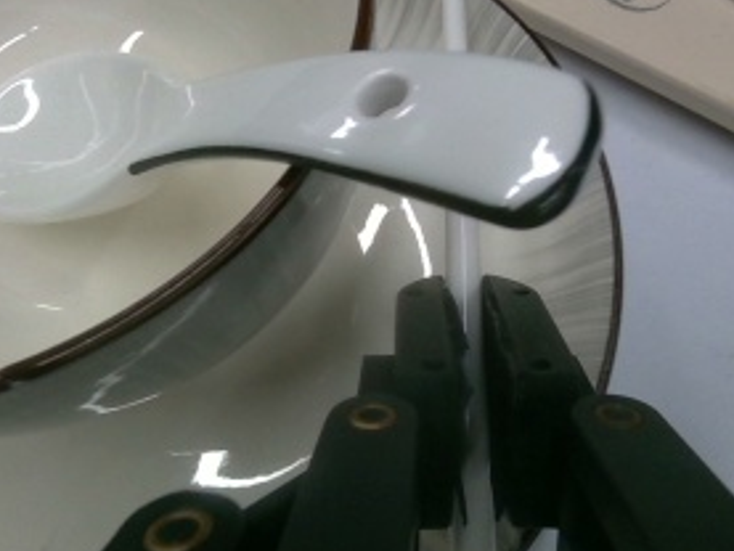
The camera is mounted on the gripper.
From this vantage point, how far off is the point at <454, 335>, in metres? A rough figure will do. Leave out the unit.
0.09
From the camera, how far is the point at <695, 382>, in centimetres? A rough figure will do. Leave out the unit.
13
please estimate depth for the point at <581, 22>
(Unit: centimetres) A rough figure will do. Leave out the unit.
17
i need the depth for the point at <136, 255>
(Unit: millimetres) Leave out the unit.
138
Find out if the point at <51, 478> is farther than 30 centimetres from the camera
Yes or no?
No.
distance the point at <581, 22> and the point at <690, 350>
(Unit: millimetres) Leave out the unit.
103
